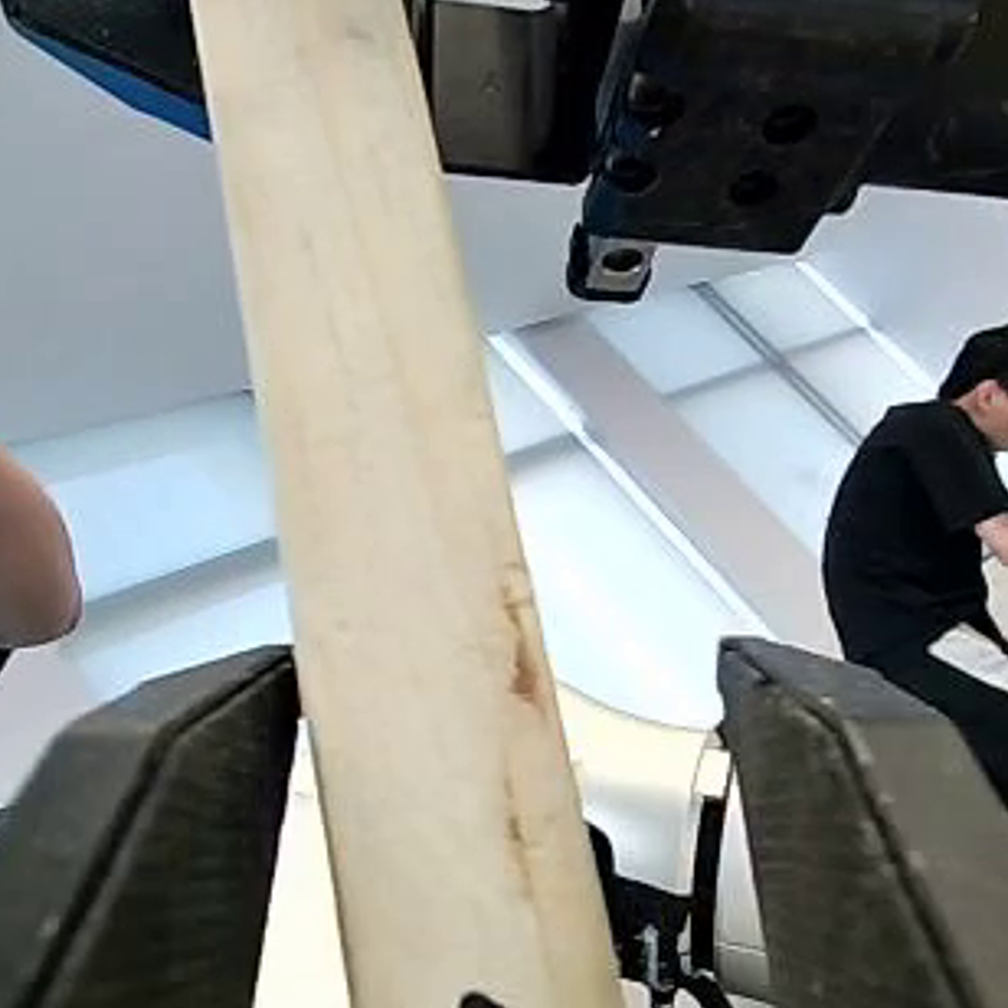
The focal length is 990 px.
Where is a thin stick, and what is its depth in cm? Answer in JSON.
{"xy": [476, 947], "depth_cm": 8.0}
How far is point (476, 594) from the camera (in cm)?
8.8
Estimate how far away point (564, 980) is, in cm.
8.1
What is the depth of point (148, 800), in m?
0.068
